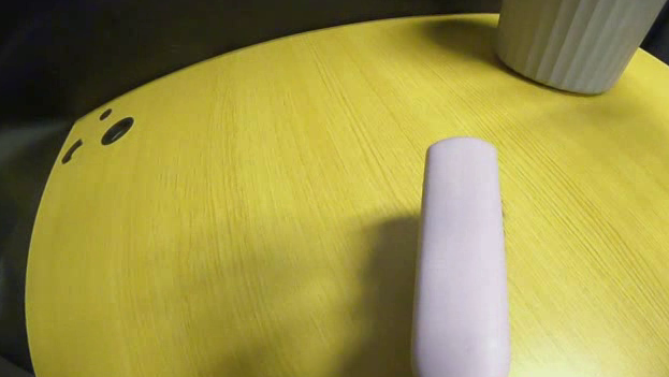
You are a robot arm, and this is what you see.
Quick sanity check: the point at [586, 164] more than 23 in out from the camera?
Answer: No
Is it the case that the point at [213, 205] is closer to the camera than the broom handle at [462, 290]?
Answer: No
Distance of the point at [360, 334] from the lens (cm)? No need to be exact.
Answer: 19 cm
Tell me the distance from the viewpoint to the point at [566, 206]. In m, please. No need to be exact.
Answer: 0.23 m
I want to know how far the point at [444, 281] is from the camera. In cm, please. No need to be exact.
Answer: 11 cm
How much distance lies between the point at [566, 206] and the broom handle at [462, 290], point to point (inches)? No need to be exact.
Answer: 7 in
